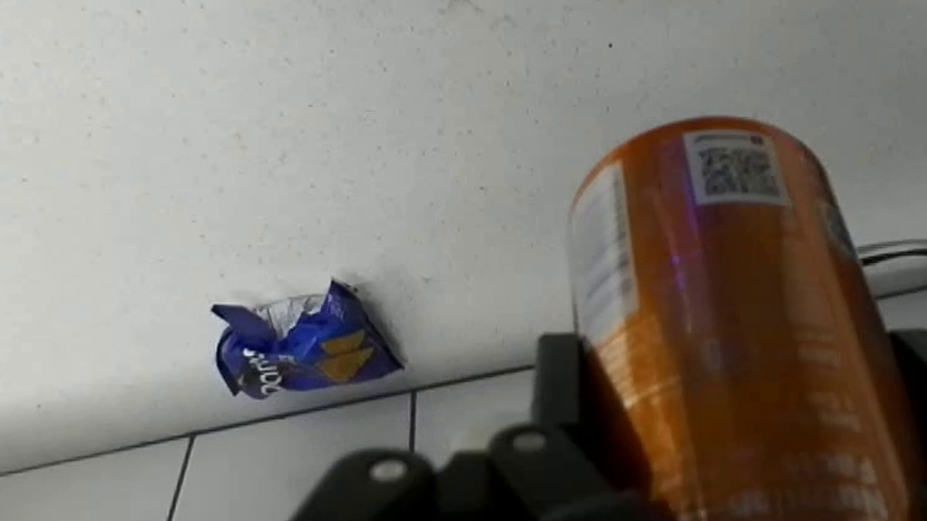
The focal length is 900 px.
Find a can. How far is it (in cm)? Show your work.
Pixel: (729, 283)
Opposite edges: (589, 395), (883, 327)
Apparent size = sqrt((883 - 589)^2 + (395 - 327)^2) = 302 px
Physical size: about 4.9 cm
Depth = focal length * physical size / apparent size = 900 * 4.9 / 302 = 14.6 cm
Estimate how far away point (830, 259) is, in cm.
14.8
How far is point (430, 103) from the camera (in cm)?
61.7
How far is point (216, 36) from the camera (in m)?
0.57
